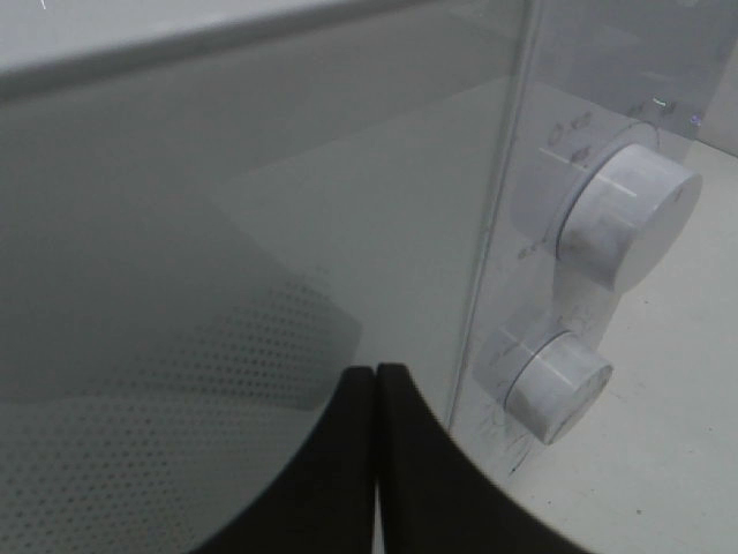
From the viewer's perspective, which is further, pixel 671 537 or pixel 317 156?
pixel 671 537

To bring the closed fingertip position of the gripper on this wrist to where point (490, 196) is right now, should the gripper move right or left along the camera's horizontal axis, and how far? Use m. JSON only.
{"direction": "right", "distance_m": 0.031}

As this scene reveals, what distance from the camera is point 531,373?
0.218m

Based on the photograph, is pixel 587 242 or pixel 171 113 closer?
pixel 171 113

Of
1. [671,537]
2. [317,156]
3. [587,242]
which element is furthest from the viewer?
[671,537]

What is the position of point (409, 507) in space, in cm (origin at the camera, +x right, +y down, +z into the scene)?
(0.5, 3.1, 7.0)

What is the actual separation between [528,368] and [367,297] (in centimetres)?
11.7

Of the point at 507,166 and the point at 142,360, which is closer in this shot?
the point at 142,360

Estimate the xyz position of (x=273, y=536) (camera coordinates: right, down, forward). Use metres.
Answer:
(-0.010, 0.032, 0.065)

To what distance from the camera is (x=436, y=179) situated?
12.3 centimetres

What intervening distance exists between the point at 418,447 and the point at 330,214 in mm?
43

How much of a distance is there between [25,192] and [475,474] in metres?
0.067

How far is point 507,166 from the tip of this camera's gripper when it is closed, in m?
0.067

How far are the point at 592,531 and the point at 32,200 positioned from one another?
12.52 inches

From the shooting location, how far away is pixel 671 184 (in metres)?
0.165

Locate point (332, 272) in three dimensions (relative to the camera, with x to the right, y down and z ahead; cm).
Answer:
(-0.7, 0.4, 11.2)

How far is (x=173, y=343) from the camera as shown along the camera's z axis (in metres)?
0.092

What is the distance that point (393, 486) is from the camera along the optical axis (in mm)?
77

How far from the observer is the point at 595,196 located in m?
0.171

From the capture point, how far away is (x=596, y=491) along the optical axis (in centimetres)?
31.6

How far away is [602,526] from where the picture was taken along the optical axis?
30.2 centimetres

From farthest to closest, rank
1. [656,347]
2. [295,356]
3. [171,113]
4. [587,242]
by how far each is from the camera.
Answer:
1. [656,347]
2. [587,242]
3. [295,356]
4. [171,113]

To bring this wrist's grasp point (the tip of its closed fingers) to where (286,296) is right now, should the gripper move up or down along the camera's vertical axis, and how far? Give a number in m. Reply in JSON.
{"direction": "up", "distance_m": 0.023}

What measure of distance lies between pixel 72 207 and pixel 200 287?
0.024 m

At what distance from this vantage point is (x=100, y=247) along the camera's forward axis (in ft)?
0.250

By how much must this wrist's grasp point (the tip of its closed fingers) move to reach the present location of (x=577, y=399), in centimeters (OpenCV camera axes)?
(7.9, 2.4, 9.4)
